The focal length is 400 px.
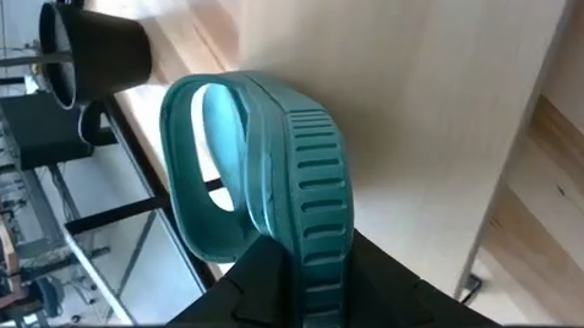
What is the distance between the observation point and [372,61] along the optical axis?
21.6 centimetres

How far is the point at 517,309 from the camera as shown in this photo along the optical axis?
0.23 meters

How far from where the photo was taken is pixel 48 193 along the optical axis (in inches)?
139.61

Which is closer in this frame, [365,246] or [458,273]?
[365,246]

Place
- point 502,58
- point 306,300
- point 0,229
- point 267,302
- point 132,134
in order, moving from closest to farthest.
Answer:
point 267,302
point 306,300
point 502,58
point 132,134
point 0,229

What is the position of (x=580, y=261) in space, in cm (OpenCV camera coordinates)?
(14.7, 5.0, 20.3)

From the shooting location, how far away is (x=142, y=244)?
121.93 inches

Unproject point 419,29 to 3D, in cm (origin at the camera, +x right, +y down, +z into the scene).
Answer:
(6.0, -6.4, 19.3)

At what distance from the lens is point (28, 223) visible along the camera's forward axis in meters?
3.30

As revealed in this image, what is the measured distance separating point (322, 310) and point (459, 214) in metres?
0.13

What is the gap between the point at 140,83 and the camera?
50.7 cm

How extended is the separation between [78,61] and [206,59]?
0.14m

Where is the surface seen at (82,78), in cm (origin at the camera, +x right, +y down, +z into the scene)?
(-22.8, -9.3, 42.7)

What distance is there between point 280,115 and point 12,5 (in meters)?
5.17

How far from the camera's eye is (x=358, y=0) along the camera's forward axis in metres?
0.21

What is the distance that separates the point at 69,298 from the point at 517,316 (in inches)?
203.41

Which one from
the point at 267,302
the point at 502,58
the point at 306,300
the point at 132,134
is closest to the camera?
the point at 267,302

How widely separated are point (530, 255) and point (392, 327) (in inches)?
7.71

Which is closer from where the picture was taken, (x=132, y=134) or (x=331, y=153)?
(x=331, y=153)

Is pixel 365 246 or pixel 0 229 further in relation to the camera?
pixel 0 229

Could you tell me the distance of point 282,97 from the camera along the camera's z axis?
0.12m

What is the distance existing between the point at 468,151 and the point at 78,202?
472.7 cm

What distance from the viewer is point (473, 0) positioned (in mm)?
172
